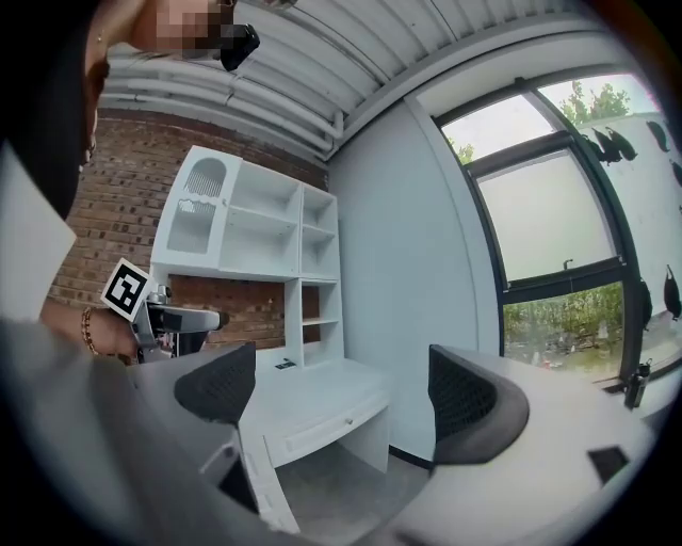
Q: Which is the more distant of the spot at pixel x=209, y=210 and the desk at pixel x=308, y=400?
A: The spot at pixel x=209, y=210.
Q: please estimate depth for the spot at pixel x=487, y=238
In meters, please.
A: 0.739 m.
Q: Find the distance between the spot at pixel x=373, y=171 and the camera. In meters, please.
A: 1.144 m.
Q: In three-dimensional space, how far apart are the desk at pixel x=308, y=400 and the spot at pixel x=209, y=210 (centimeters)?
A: 91.6 cm.
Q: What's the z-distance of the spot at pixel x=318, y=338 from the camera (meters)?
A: 1.137 m.
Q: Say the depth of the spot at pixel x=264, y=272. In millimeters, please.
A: 754 mm.
